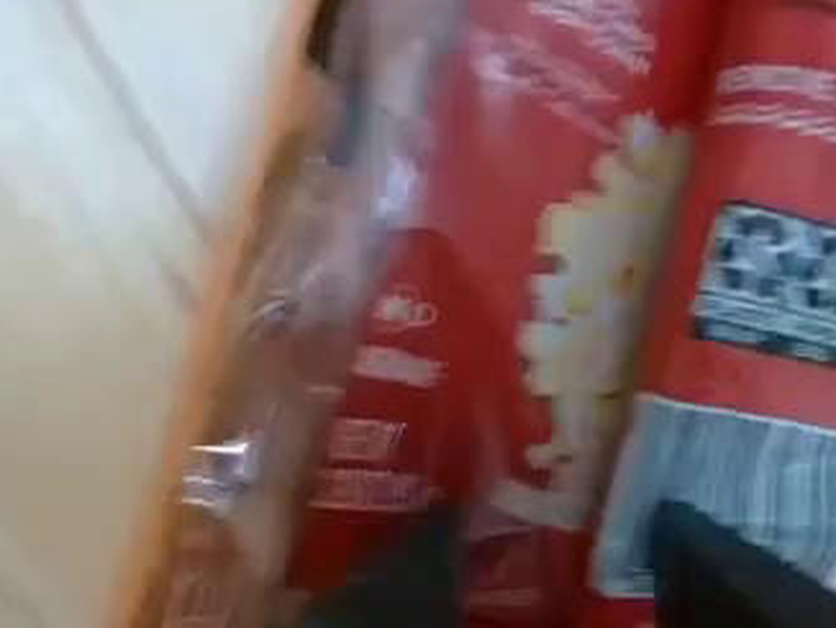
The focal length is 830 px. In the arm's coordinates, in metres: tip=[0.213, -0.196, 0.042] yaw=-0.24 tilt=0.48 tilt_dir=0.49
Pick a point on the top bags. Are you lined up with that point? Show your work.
Top bags: pixel (806, 265)
Going straight down, the gripper lands at: (543, 530)
Offset right in the image ≈ 0.035 m
Offset up in the image ≈ 0.036 m
Image right, in the arm's axes = (cos(yaw), sin(yaw)) = (cos(-0.24), sin(-0.24)) = (0.971, -0.238)
Image up, in the arm's axes = (-sin(yaw), cos(yaw)) = (0.238, 0.971)
Move = offset right * image right + offset up * image up = 0.035 * (0.971, -0.238) + 0.036 * (0.238, 0.971) = (0.043, 0.027) m
Goal = tip + move = (0.213, -0.196) + (0.043, 0.027) = (0.256, -0.169) m
Length of the move = sqrt(0.043^2 + 0.027^2) = 0.051 m
Lined up (within 0.02 m)? 0.051 >= 0.02, so no
